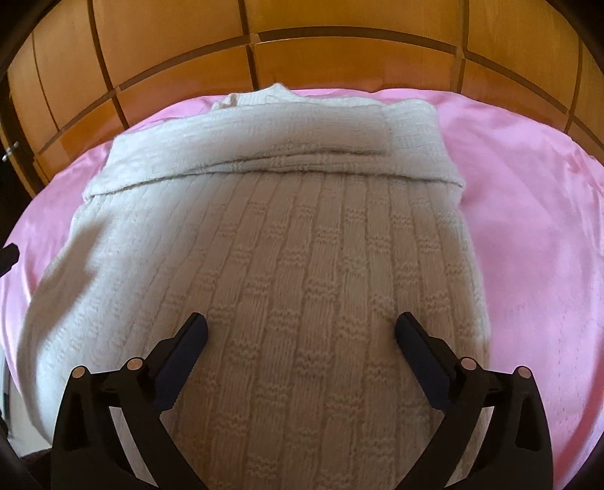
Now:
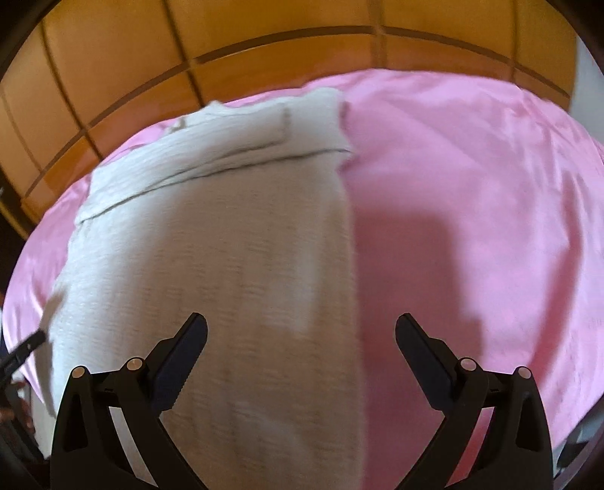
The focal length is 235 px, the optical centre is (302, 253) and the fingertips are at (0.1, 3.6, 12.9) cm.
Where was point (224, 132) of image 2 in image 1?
[302, 122]
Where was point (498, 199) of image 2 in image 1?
[571, 264]
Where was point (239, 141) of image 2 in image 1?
[327, 137]
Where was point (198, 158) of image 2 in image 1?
[264, 146]
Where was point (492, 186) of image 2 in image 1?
[566, 249]
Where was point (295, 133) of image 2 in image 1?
[398, 147]
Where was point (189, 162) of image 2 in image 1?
[251, 150]
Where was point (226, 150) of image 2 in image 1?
[308, 146]
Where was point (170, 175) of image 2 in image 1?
[222, 160]
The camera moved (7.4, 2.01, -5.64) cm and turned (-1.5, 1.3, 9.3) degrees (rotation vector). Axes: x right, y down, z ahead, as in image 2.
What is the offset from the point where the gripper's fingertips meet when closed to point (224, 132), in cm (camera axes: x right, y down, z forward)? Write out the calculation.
Match in image 1: (302, 122)
Lens distortion: too large to triangulate
Depth by eye ~ 25.2 cm
Right of the camera ~ -9.8 cm
Down from the camera ~ -15.0 cm
Offset = (right, down, depth) - fingertips = (-9.8, -15.0, 25.2) - (0.1, 3.6, 12.9) = (-9.9, -18.6, 12.3) cm
Between the fingers? no
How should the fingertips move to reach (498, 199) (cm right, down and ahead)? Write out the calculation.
Match in image 1: (571, 264)
Lens distortion: too large to triangulate
Depth by eye ~ 18.2 cm
Right of the camera ~ 21.4 cm
Down from the camera ~ -5.8 cm
Offset = (right, down, depth) - fingertips = (21.4, -5.8, 18.2) - (0.1, 3.6, 12.9) = (21.3, -9.4, 5.3) cm
Between the fingers? no
